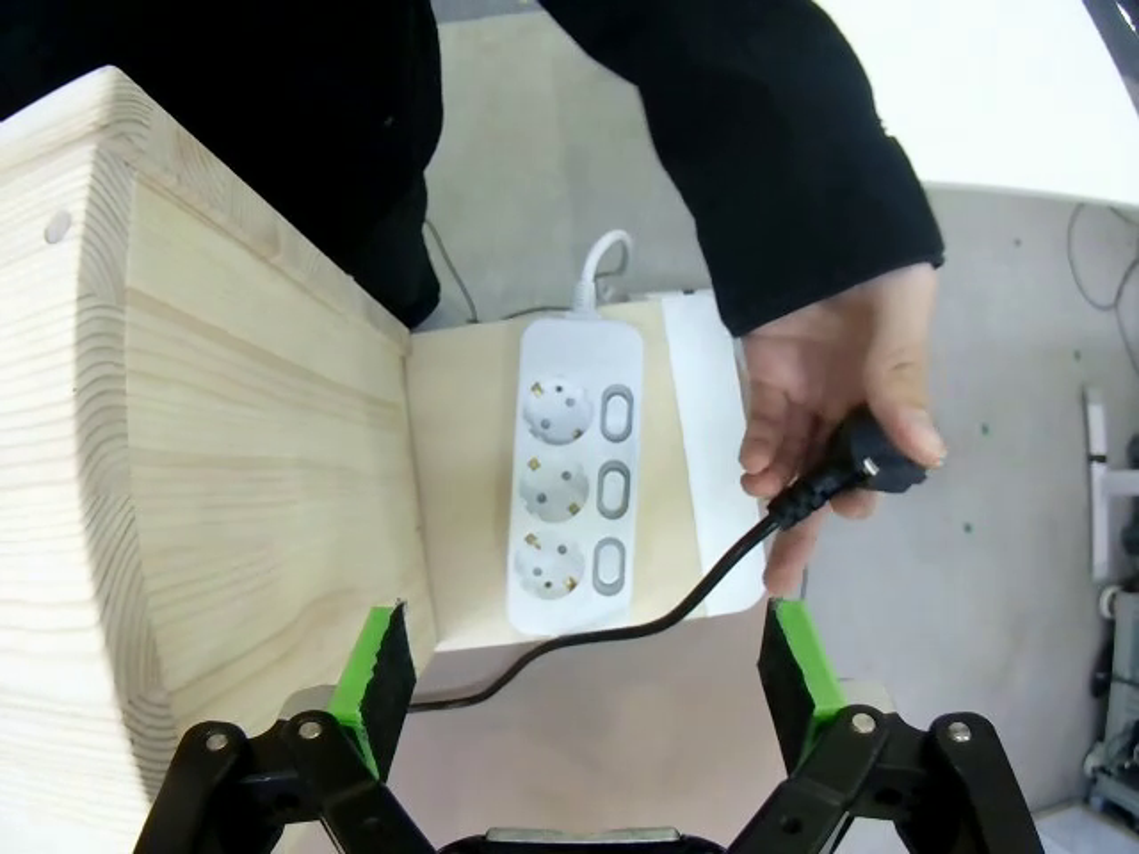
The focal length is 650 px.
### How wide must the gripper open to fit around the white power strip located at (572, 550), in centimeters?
roughly 6.7 centimeters

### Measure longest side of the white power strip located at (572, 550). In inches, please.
roughly 6.9 inches

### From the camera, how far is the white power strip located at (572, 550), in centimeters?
roughly 34.6 centimeters

